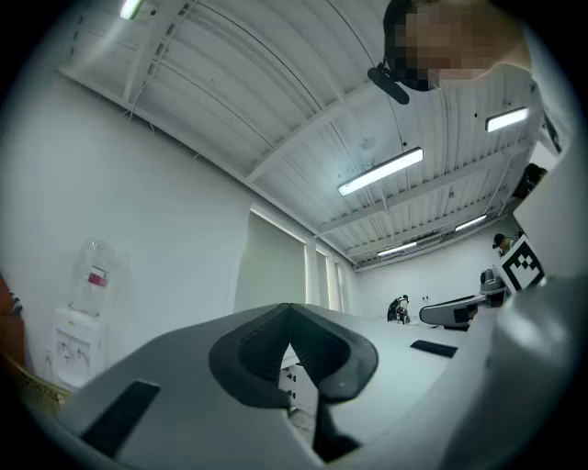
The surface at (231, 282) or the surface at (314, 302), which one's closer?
surface at (231, 282)
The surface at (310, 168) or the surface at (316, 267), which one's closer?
surface at (310, 168)
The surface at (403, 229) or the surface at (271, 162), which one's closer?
surface at (271, 162)
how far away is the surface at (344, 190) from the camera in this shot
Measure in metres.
1.74
